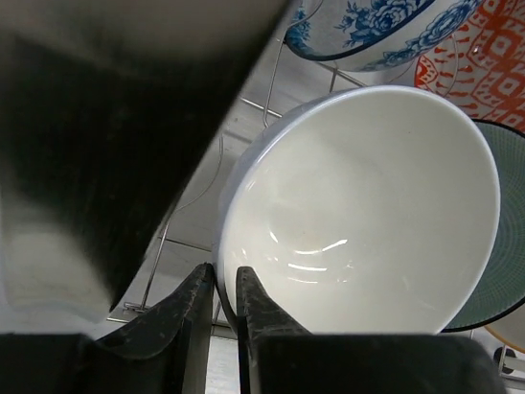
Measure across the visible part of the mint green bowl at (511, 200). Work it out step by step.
Actual size ≈ 8.7 cm
Opposite edges: (494, 320), (521, 133)
Apparent size = sqrt((521 - 494)^2 + (320 - 133)^2) = 189 px
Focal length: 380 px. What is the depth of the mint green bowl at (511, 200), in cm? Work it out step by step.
Distance from the camera = focal length * actual size / apparent size = 380 * 8.7 / 189 = 17.5 cm
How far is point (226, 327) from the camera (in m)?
0.25
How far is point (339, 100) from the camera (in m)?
0.13
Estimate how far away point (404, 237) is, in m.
0.17
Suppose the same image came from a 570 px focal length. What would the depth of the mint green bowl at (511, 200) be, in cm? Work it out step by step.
Distance from the camera = focal length * actual size / apparent size = 570 * 8.7 / 189 = 26.2 cm
